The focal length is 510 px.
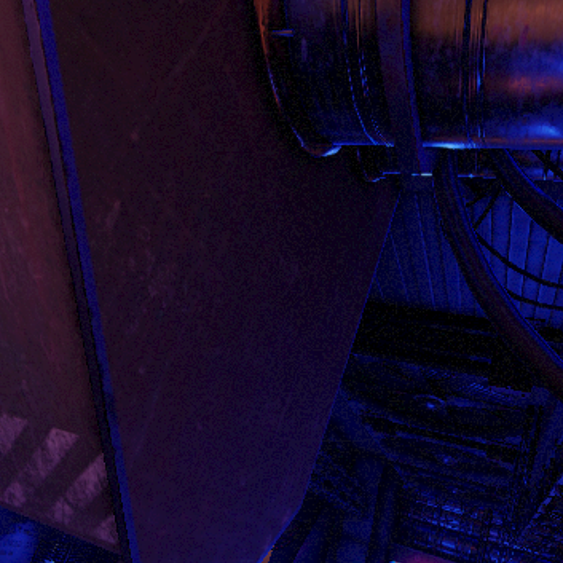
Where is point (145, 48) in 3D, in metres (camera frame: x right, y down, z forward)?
(-0.63, -1.07, 2.70)

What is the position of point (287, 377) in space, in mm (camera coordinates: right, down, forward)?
(71, 881, 4471)

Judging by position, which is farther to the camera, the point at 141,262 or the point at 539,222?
the point at 539,222

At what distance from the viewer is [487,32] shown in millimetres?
2928

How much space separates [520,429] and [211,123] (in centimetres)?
1112

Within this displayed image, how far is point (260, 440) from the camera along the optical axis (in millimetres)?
4144

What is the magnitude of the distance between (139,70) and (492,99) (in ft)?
6.48

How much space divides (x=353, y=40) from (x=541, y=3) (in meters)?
1.04

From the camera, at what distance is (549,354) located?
119 inches

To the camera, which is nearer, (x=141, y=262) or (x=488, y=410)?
(x=141, y=262)

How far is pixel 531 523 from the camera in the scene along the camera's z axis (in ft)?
40.7

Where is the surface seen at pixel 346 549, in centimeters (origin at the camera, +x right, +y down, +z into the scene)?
(356, 1460, 2554)

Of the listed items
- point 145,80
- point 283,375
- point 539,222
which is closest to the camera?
point 145,80

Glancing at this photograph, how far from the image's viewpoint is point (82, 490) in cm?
303

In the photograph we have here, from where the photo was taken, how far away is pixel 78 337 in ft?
8.77

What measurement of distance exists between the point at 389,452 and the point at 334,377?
552 inches

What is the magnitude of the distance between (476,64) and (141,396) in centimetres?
266

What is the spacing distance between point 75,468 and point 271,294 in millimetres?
1850

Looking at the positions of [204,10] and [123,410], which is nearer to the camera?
[123,410]

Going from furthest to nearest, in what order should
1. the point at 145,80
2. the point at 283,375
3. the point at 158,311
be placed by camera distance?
the point at 283,375
the point at 158,311
the point at 145,80

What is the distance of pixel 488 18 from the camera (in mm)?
2896

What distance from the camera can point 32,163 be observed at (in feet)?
8.24

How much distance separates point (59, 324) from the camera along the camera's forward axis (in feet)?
8.92
